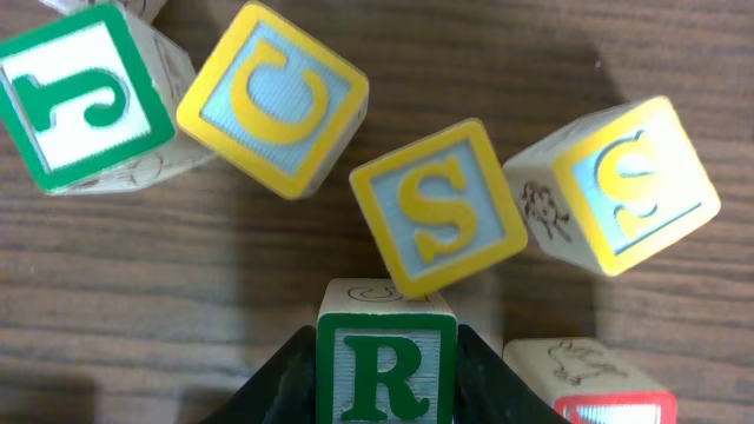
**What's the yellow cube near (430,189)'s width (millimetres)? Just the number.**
30

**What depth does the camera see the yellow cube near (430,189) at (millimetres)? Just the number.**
79

